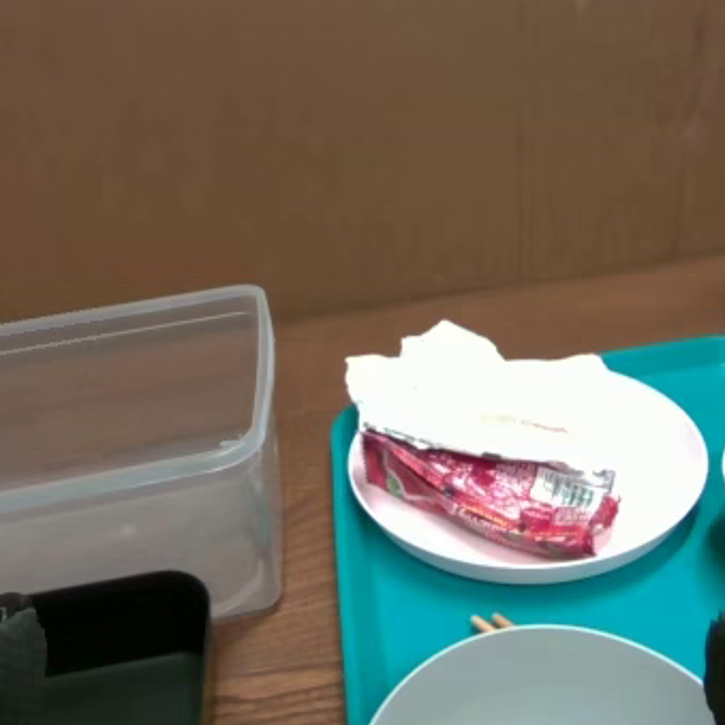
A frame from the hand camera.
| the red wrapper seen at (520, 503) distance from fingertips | 0.25 m |
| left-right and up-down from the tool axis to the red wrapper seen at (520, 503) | 0.07 m to the right / 0.12 m down |
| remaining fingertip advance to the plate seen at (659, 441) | 0.26 m |
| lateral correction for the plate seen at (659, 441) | right |
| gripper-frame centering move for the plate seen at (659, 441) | 0.15 m to the right / 0.12 m down |
